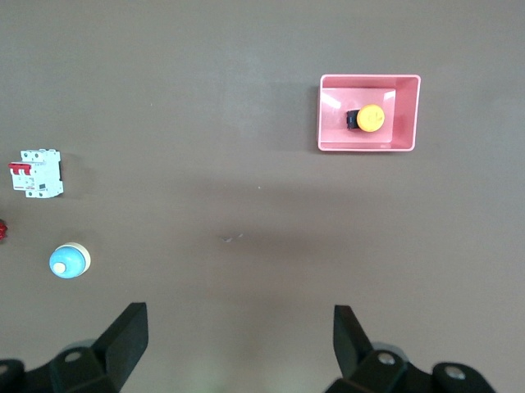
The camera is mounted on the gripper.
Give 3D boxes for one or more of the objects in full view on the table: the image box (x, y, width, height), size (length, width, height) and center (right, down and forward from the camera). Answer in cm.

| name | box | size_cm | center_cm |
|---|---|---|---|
| white circuit breaker | [8, 149, 55, 49] | [7.7, 4.5, 6.8] | [-36.9, -3.9, 52.5] |
| blue and white bottle | [49, 242, 42, 37] | [5.5, 4.8, 4.8] | [-34.3, 11.4, 56.6] |

